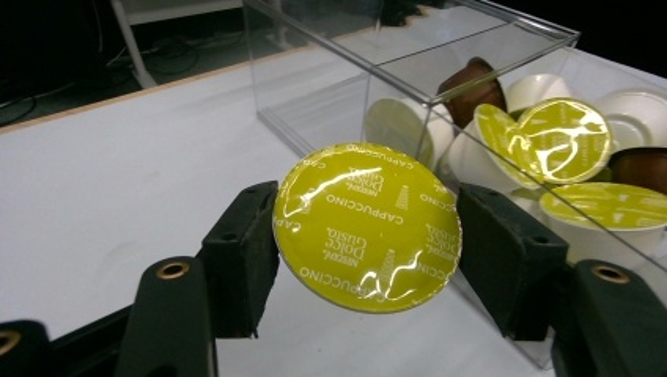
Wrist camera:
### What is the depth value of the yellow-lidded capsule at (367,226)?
91 millimetres

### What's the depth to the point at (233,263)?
71 millimetres

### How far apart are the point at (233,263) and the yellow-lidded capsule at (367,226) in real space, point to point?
37 millimetres

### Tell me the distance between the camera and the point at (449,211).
98 millimetres

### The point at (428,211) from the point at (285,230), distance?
40 millimetres

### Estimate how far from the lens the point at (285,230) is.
88 millimetres

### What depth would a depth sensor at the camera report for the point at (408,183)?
100 millimetres

